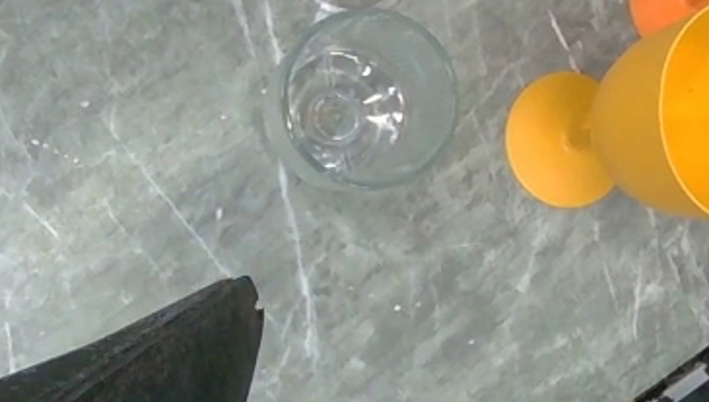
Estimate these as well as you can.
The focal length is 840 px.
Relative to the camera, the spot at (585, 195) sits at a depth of 451 millimeters.
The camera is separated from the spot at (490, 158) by 444 millimeters.
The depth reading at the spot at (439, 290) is 440 millimeters.
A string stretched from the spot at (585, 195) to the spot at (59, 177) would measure 260 millimeters.
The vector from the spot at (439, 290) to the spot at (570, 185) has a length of 92 millimeters.
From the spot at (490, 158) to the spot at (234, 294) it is 315 millimeters.
